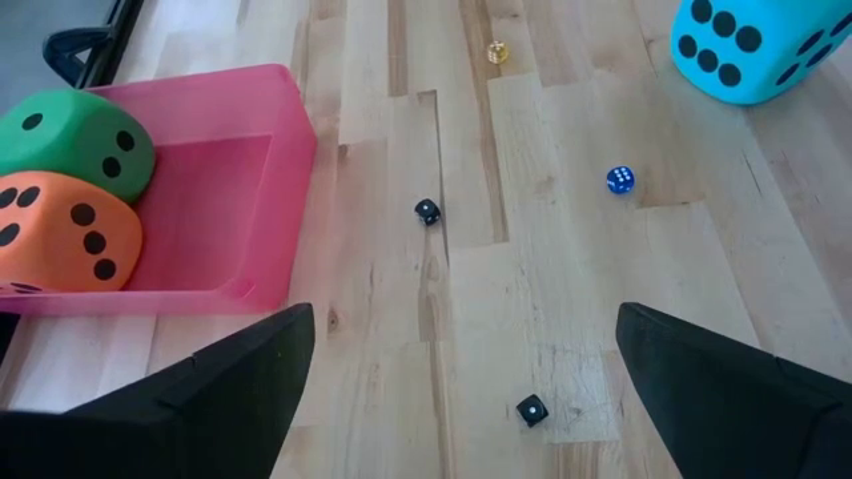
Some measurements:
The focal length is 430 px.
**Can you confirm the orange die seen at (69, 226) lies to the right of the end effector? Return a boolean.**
false

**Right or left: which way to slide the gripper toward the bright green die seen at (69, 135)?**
From what I can see, left.

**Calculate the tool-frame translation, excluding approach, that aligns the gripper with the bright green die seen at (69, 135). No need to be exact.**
It's 28 centimeters to the left and 2 centimeters up.

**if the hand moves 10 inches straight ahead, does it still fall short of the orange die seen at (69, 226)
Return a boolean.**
false

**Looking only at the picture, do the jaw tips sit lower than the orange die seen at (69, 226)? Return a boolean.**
True.

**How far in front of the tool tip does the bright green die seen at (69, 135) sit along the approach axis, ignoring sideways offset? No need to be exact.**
Still 23 centimeters.

